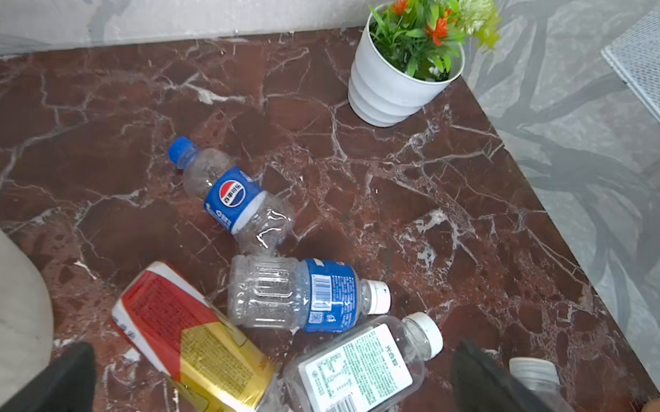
camera-to-pixel (x=636, y=375) distance = 20.3 in
distance camera to pixel (x=503, y=82) = 25.4 in
pixel (x=45, y=346) depth from viewpoint = 11.3 in
camera depth of pixel (x=44, y=230) = 13.1 in
pixel (x=253, y=206)-to-pixel (x=196, y=75) depth gap = 4.0 in
pixel (x=106, y=354) to pixel (x=503, y=82) dist = 26.8 in
